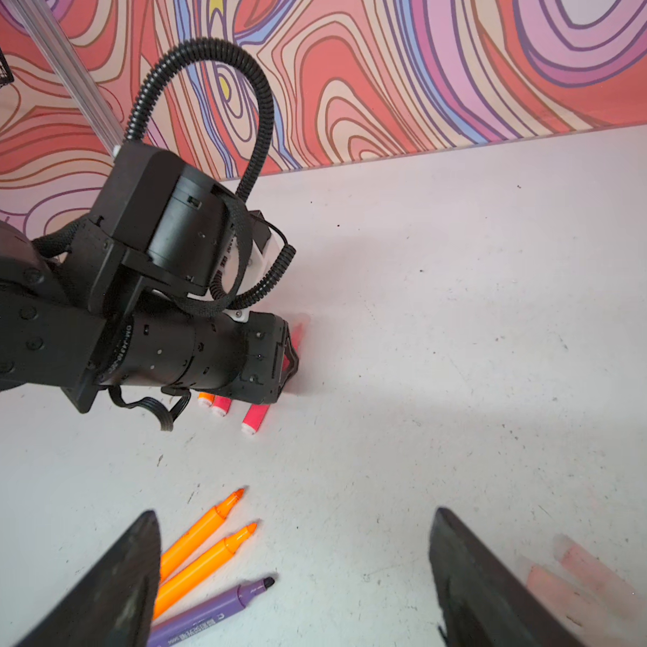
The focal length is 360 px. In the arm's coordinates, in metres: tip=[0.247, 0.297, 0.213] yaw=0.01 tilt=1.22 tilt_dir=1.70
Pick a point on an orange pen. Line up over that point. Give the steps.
Orange pen: at (214, 558)
Spot straight below the gripper: (389, 617)
Offset right in the picture ≈ -0.129 m
Offset up in the picture ≈ 0.037 m
Picture right, in the arm's axes = (cos(yaw), sin(yaw)) = (cos(0.01), sin(0.01)) = (1.000, 0.010)
Picture up, in the arm's axes = (-sin(yaw), cos(yaw)) = (-0.010, 1.000)
Move = offset right * picture right + offset up * picture up = -0.129 * (1.000, 0.010) + 0.037 * (-0.010, 1.000) = (-0.129, 0.036) m
New position = tip + move = (0.247, 0.297) + (-0.129, 0.036) = (0.118, 0.333) m
Length of the move = sqrt((-0.129)^2 + 0.036^2) = 0.134 m
Lined up already (within 0.02 m)? 0.134 >= 0.02, so no
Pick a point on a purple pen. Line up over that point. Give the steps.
Purple pen: at (229, 603)
Spot straight below the gripper: (389, 617)
Offset right in the picture ≈ -0.113 m
Offset up in the picture ≈ 0.010 m
Picture right, in the arm's axes = (cos(yaw), sin(yaw)) = (cos(0.01), sin(0.01)) = (1.000, 0.010)
Picture up, in the arm's axes = (-sin(yaw), cos(yaw)) = (-0.010, 1.000)
Move = offset right * picture right + offset up * picture up = -0.113 * (1.000, 0.010) + 0.010 * (-0.010, 1.000) = (-0.113, 0.009) m
New position = tip + move = (0.247, 0.297) + (-0.113, 0.009) = (0.134, 0.306) m
Length of the move = sqrt((-0.113)^2 + 0.009^2) = 0.113 m
Lined up already (within 0.02 m)? 0.113 >= 0.02, so no
